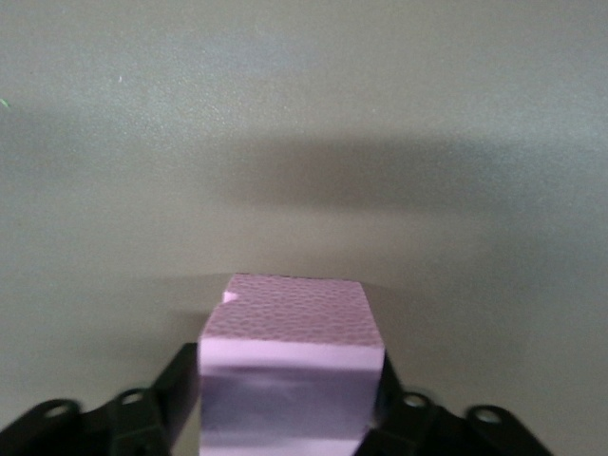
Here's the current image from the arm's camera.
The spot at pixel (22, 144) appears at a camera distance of 15.9cm.
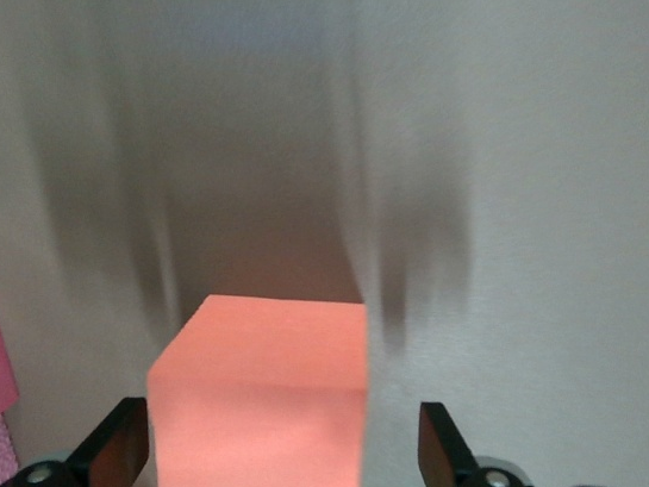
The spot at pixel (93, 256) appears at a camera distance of 17.9cm.
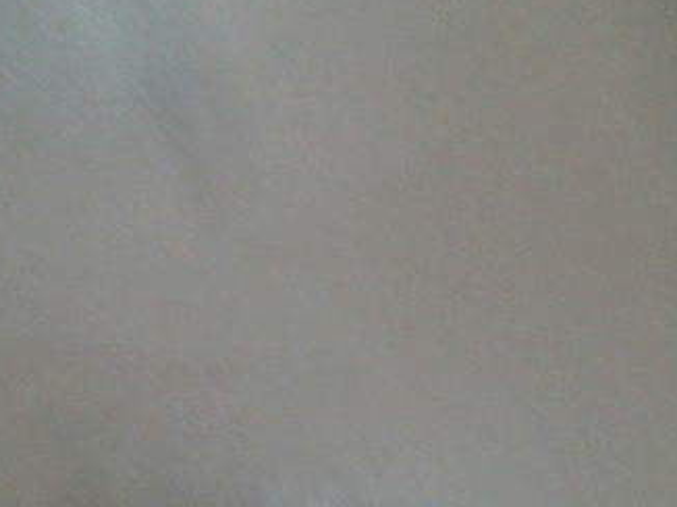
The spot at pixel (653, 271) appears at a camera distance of 34.8cm.
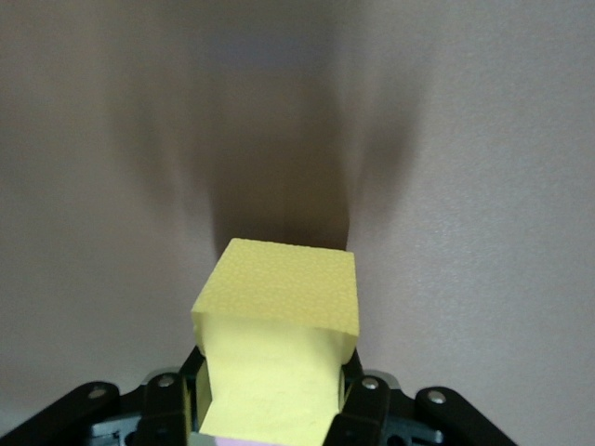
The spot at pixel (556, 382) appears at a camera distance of 18.9cm.
